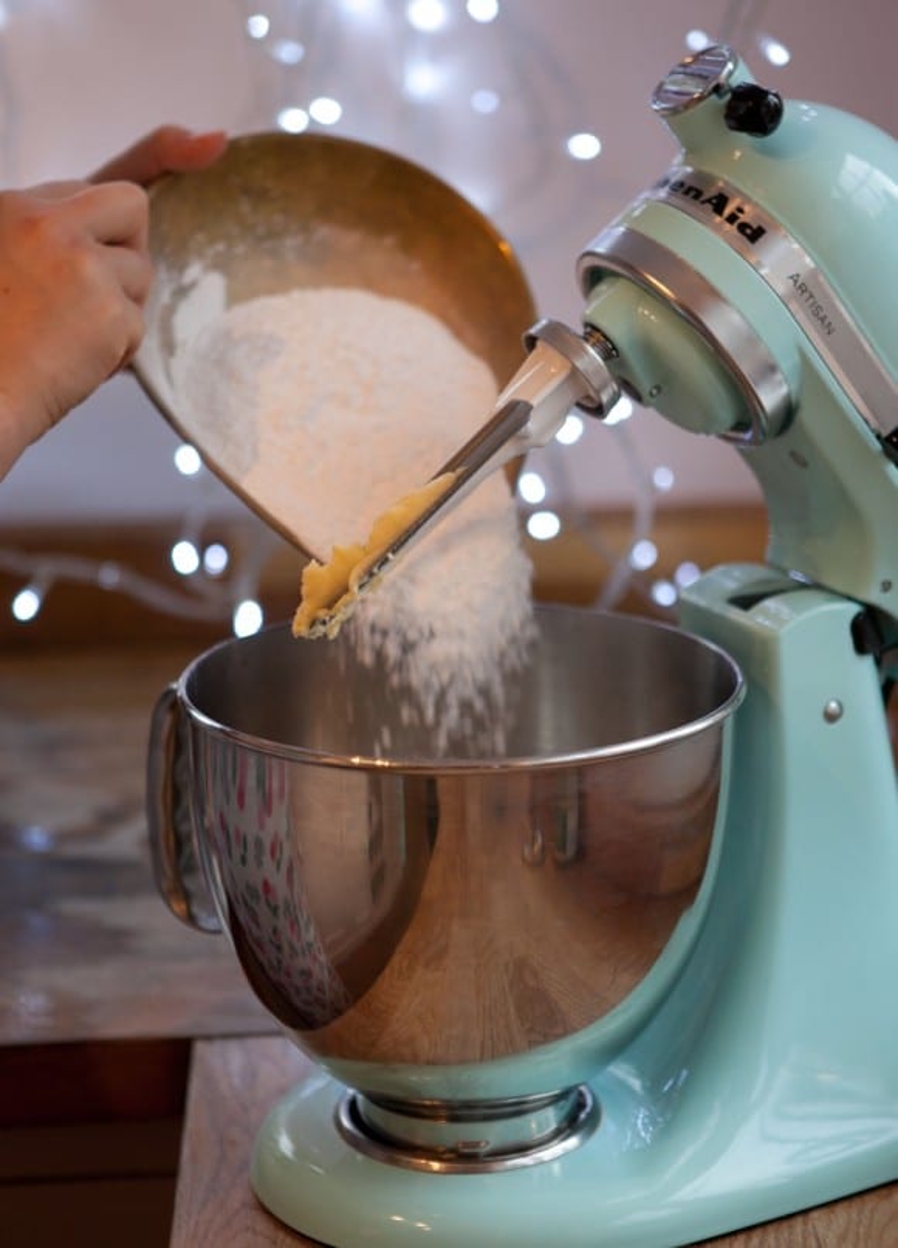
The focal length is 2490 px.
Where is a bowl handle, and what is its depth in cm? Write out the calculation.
Pixel: (175, 818)
Edges: (160, 697), (191, 926)
Size in the image = √((191 − 160)² + (926 − 697)²) = 231 px
Real size ≈ 9.9 cm
Depth = focal length × real size ÷ size in the image = 2490 × 9.9 ÷ 231 = 106.7 cm
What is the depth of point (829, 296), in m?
0.952
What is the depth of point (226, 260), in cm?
112.4
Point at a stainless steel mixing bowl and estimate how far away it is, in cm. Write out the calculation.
Pixel: (446, 849)
Edges: (158, 858), (711, 840)
Size in the image = √((711 − 158)² + (858 − 840)²) = 553 px
Real size ≈ 20.9 cm
Depth = focal length × real size ÷ size in the image = 2490 × 20.9 ÷ 553 = 94.1 cm
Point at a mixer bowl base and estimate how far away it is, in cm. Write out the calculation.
Pixel: (469, 1131)
Edges: (342, 1134), (596, 1124)
Size in the image = √((596 − 342)² + (1134 − 1124)²) = 254 px
Real size ≈ 10.1 cm
Depth = focal length × real size ÷ size in the image = 2490 × 10.1 ÷ 254 = 99.0 cm
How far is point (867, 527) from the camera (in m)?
0.990
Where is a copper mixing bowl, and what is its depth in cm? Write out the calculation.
Pixel: (322, 245)
Edges: (155, 267), (511, 248)
Size in the image = √((511 − 155)² + (267 − 248)²) = 357 px
Real size ≈ 16.3 cm
Depth = focal length × real size ÷ size in the image = 2490 × 16.3 ÷ 357 = 113.7 cm
